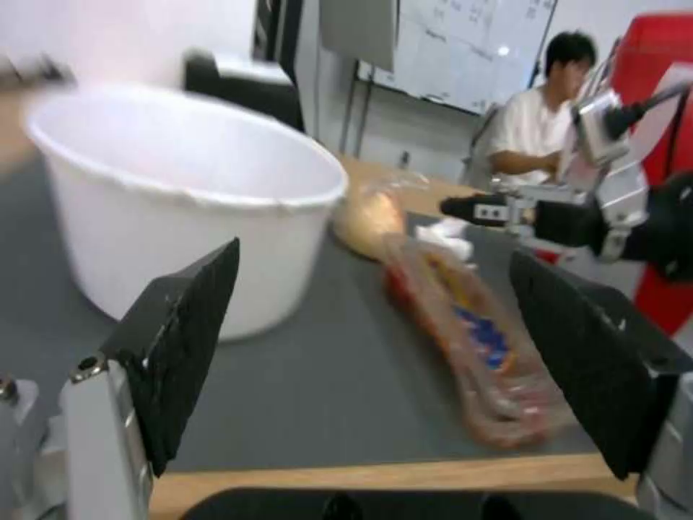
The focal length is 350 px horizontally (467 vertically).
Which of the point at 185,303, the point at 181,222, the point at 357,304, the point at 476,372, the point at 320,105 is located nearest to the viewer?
the point at 185,303

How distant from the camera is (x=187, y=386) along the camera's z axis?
3.63 inches

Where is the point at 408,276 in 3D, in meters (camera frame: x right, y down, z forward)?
(0.062, 0.011, 0.356)

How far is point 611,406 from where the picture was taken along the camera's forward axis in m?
0.082

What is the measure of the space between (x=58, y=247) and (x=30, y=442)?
29.0cm

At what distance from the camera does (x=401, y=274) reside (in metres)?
0.363

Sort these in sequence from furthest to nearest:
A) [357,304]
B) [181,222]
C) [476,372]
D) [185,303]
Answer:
[357,304] > [476,372] > [181,222] > [185,303]

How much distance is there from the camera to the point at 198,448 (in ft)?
0.649

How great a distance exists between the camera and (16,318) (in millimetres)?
228

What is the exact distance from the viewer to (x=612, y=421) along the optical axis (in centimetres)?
8.1

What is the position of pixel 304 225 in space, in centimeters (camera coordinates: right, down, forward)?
(-3.1, -2.0, 25.7)

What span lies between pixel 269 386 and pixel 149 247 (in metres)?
0.104

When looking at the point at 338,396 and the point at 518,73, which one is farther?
the point at 518,73

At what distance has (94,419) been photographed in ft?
0.210

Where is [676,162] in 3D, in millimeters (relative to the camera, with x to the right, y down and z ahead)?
(330, -74, 345)

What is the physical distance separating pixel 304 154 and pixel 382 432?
220 mm

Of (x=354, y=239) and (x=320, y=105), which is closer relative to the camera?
(x=354, y=239)

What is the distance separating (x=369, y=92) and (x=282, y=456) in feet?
9.066

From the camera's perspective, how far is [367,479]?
212 mm

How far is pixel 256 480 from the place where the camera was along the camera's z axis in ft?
0.630

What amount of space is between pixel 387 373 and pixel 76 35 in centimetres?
77.0

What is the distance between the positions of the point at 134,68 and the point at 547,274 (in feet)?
2.701

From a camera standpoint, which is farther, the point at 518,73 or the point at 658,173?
the point at 518,73
